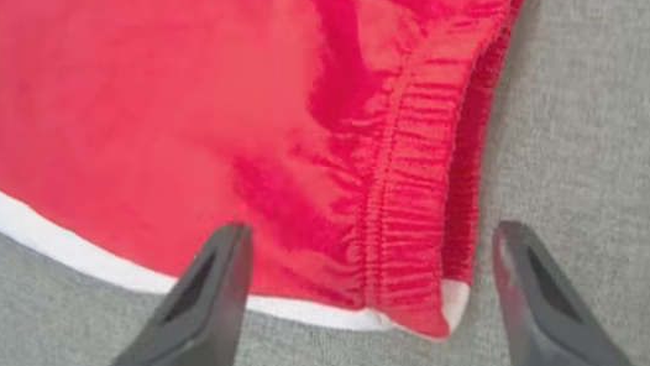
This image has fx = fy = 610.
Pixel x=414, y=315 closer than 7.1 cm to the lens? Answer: no
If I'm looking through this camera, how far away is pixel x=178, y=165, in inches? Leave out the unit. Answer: 7.7
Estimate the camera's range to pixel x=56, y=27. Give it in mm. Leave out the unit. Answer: 246
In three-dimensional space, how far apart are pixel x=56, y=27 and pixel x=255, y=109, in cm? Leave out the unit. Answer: 11.3
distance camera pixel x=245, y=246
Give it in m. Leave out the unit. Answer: 0.100
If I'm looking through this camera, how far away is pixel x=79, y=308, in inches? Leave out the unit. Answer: 8.6
